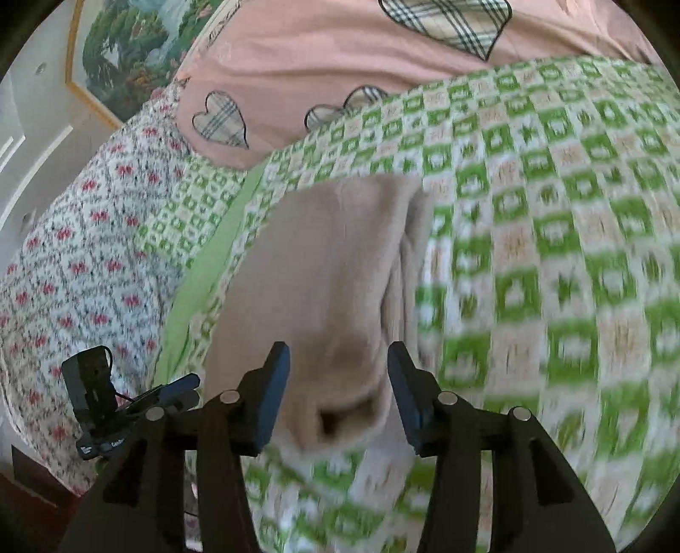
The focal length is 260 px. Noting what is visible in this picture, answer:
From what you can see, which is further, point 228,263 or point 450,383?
point 228,263

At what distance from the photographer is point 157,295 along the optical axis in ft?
1.962

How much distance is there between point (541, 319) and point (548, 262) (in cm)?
4.6

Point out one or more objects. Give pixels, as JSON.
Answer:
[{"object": "floral sheet", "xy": [72, 255]}]

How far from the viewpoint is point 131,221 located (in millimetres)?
557

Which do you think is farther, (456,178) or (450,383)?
(456,178)

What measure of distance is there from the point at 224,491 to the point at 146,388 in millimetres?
631

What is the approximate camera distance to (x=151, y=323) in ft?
1.851

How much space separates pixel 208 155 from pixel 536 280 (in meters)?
0.868

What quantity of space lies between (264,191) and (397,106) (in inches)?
12.99

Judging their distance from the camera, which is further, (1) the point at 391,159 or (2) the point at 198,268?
(2) the point at 198,268

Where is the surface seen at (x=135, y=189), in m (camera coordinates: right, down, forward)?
(-0.573, -0.259, 0.546)

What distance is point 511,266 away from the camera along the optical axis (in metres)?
0.174

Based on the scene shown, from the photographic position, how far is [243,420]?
2.74 inches

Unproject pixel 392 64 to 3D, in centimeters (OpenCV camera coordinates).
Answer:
(9.5, -37.3, 32.9)

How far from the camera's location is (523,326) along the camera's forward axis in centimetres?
14.3

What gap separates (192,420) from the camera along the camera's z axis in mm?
69

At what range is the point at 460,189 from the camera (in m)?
0.250
